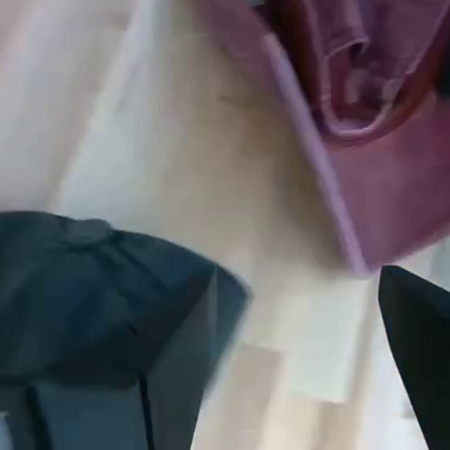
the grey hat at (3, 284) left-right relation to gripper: left
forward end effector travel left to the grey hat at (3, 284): 0.03 metres
